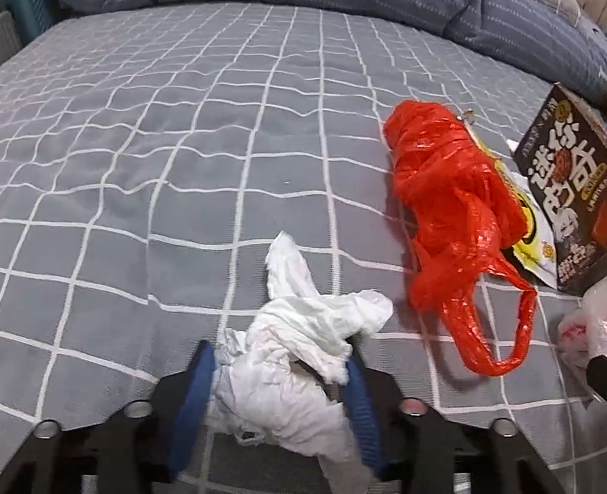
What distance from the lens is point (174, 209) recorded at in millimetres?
167

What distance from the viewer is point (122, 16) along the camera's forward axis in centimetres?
51.1

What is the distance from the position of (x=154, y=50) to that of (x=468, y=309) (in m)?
0.458

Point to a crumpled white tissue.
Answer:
(298,347)

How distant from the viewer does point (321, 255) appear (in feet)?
0.513

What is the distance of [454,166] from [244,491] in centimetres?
16.5

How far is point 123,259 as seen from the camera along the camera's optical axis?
0.146 m

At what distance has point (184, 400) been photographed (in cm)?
7.5

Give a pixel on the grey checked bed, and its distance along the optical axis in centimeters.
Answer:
(67, 189), 17.0 centimeters

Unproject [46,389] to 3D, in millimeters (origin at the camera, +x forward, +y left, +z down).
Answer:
(99, 114, 62)

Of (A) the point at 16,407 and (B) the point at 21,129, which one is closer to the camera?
(A) the point at 16,407

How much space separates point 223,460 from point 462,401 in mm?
108

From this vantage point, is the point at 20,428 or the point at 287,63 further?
the point at 287,63

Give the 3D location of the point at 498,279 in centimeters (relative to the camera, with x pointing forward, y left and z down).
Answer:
(17.2, -12.1, 1.7)

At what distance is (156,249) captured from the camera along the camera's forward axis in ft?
0.497

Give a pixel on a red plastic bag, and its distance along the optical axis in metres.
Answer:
[450,210], 0.136 metres

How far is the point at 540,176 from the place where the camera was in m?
0.213

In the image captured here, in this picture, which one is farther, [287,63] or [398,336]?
[287,63]

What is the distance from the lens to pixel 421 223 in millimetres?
153

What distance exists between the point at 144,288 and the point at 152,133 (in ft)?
0.435
